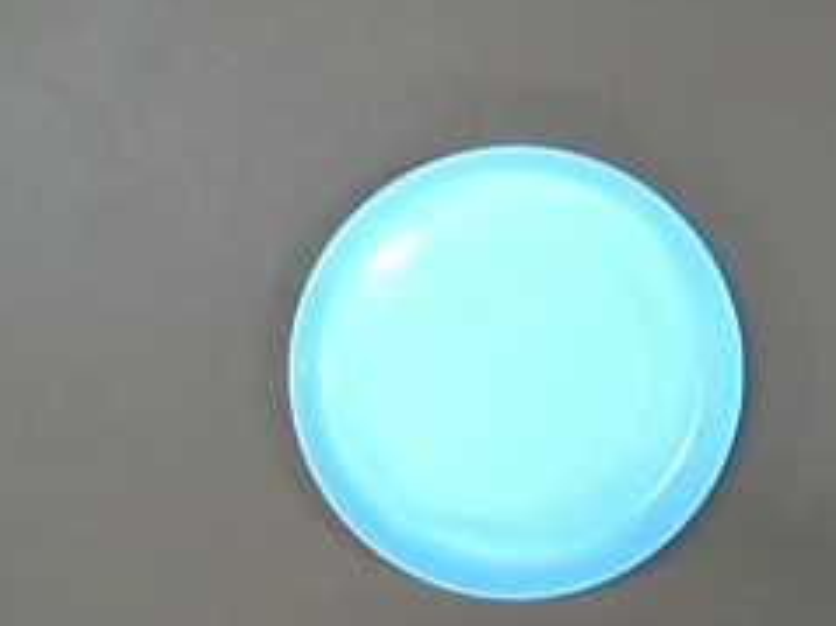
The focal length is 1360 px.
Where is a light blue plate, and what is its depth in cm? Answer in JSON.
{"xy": [515, 368], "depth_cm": 57.0}
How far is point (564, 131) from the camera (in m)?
0.573
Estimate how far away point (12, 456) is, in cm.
58.0
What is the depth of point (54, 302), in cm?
57.8
